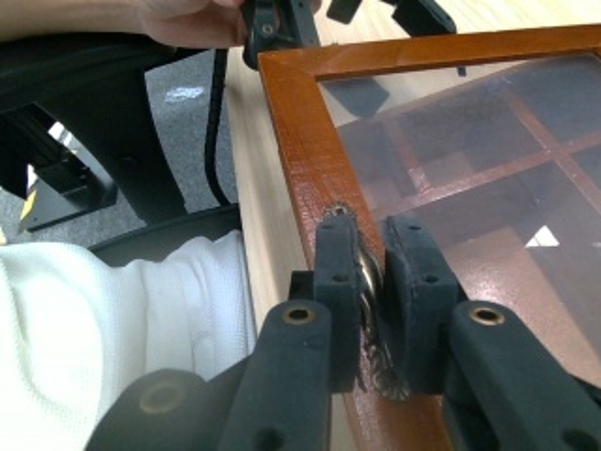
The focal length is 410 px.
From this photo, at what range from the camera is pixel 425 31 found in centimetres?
25.2

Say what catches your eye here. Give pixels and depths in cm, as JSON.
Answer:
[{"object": "small metal clasp", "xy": [369, 282], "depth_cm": 9.9}]

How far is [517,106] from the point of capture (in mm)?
198

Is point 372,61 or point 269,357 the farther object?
point 372,61

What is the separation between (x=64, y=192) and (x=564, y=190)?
1.607 m

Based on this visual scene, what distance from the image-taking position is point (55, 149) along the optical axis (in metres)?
1.385

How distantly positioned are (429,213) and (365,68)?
8.8 cm

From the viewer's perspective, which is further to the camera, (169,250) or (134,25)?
(169,250)

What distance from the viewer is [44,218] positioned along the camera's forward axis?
143.5cm

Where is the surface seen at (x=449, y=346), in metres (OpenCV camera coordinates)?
(0.029, 0.024, 0.077)

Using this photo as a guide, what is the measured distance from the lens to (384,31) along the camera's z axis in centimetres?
35.8

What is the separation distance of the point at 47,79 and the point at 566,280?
389mm

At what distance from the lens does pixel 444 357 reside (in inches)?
3.16

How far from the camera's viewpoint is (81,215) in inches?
56.15

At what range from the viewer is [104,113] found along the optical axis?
1.335ft

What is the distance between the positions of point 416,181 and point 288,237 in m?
0.113

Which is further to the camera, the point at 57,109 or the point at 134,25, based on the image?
the point at 57,109

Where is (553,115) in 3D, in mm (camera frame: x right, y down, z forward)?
(126, -55, 194)
